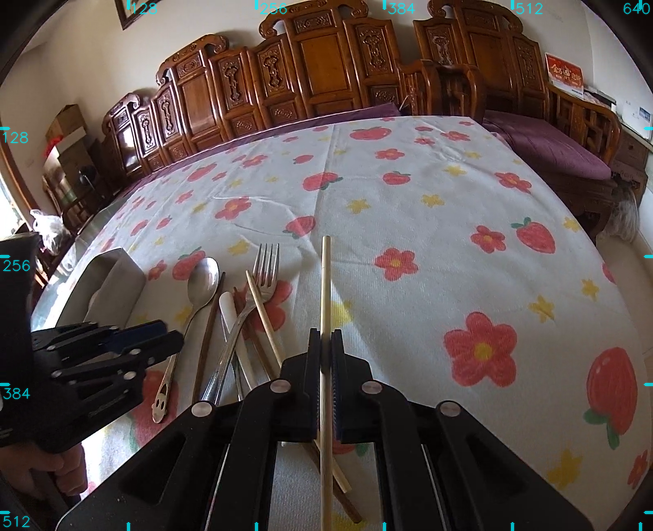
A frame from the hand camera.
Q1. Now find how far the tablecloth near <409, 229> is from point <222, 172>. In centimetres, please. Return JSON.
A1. {"estimate_cm": 40.0}

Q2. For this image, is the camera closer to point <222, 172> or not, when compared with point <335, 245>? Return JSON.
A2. {"estimate": false}

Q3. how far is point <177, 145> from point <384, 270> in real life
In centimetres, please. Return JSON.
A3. {"estimate_cm": 156.7}

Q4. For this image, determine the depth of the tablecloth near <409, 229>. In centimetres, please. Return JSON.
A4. {"estimate_cm": 22.7}

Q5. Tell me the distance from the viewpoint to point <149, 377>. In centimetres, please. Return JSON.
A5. {"estimate_cm": 17.8}

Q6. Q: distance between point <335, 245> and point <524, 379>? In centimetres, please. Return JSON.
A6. {"estimate_cm": 19.4}

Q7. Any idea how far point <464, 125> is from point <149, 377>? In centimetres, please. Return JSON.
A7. {"estimate_cm": 64.8}

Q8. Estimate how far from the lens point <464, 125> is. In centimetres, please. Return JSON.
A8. {"estimate_cm": 39.6}

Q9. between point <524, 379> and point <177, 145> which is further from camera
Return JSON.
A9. {"estimate": "point <177, 145>"}

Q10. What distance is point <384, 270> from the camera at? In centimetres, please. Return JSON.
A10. {"estimate_cm": 20.1}

